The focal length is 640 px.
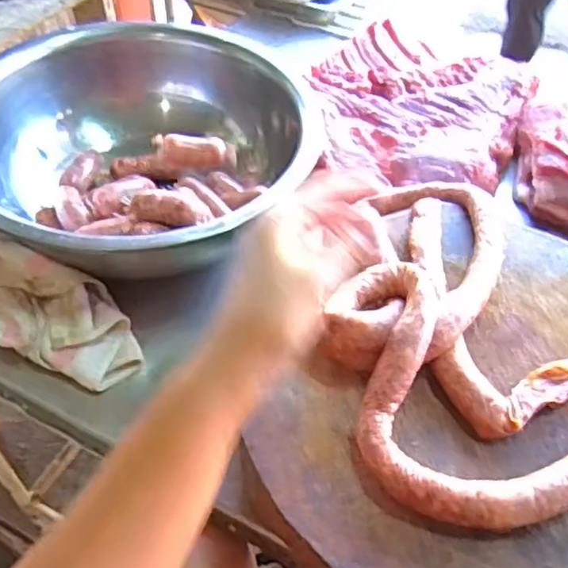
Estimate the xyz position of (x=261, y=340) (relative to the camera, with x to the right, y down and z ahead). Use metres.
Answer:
(-0.011, 0.028, 0.318)

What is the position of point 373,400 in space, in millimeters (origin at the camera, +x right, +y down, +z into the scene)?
(65, 85, 462)

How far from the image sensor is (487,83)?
0.84 meters

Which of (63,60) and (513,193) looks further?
(513,193)

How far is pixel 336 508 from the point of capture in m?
0.44

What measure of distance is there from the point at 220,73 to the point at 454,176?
30.3cm

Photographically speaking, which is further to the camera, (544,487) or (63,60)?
(63,60)

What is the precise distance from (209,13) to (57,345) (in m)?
0.71

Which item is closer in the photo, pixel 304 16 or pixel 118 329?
pixel 118 329

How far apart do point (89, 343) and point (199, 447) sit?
1.038 ft

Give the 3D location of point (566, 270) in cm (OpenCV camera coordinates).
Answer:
(27.0, -1.2, 58.4)

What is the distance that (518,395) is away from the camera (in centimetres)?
48.2

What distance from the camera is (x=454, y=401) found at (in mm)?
480

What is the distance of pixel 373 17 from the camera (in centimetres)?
106.4

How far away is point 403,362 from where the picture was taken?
0.46 m

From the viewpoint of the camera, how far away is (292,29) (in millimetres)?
1080

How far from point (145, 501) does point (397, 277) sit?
273 mm

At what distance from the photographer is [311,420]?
47.8 centimetres

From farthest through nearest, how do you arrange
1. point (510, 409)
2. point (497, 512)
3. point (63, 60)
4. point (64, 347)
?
point (63, 60) → point (64, 347) → point (510, 409) → point (497, 512)

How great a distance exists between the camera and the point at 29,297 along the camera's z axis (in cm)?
63.1

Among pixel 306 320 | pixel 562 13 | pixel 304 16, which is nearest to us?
pixel 306 320

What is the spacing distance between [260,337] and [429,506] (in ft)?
0.62

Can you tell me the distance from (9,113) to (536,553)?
0.66 meters
